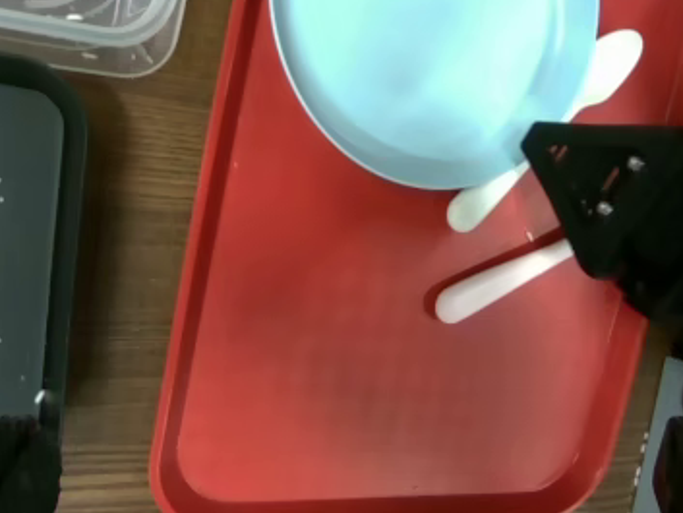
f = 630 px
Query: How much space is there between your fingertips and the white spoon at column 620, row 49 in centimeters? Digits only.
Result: 33.0
